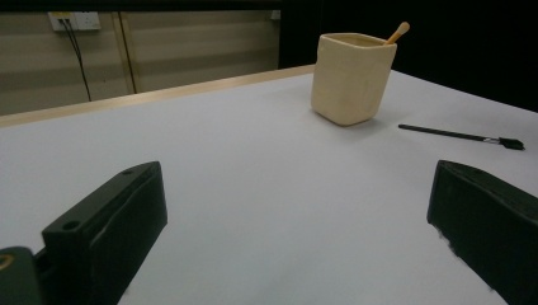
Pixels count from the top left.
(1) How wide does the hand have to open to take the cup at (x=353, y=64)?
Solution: ~0.095 meters.
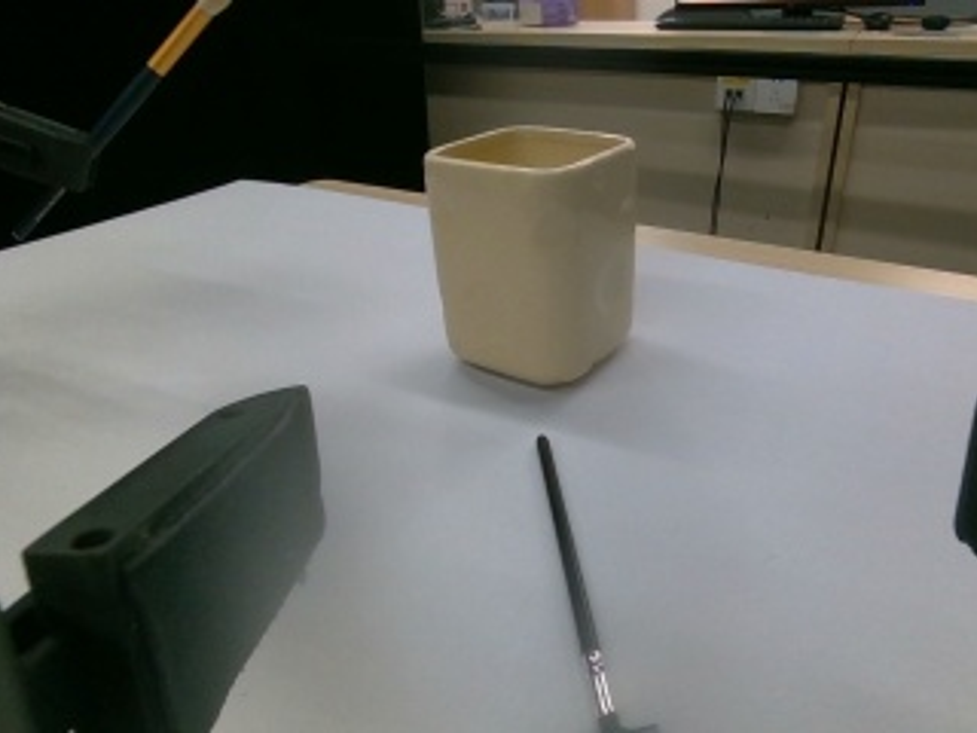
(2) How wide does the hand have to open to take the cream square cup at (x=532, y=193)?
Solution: ~0.096 meters.
